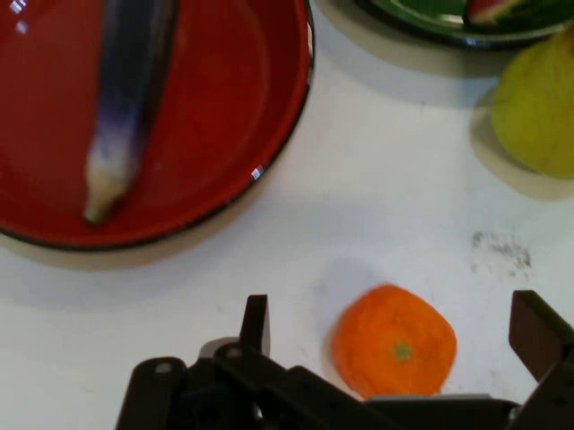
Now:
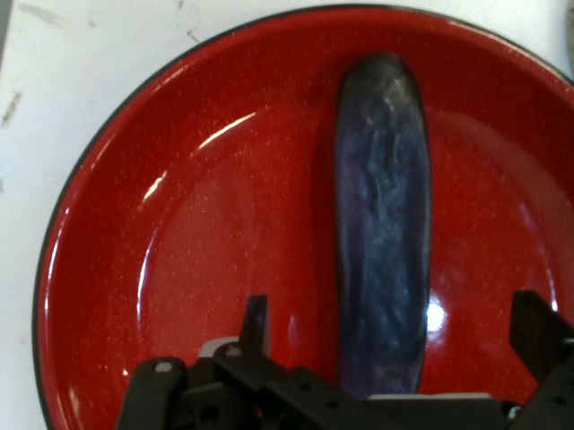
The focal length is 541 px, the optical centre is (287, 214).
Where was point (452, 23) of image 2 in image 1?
out of view
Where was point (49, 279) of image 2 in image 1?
out of view
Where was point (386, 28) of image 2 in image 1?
out of view
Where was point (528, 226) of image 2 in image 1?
[249, 39]
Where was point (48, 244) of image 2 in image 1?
out of view
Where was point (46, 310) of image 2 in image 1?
out of view
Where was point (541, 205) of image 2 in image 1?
[257, 25]
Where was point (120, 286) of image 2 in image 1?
out of view
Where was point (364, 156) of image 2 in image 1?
out of view
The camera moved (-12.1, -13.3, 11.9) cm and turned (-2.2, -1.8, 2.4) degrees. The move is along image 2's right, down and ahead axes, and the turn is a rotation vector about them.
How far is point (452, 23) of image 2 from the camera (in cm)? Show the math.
In image 1: out of view, so can't triangulate
Depth by eye ≈ 22.1 cm
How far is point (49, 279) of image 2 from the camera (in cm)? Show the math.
In image 1: out of view, so can't triangulate
Depth by eye ≈ 21.0 cm
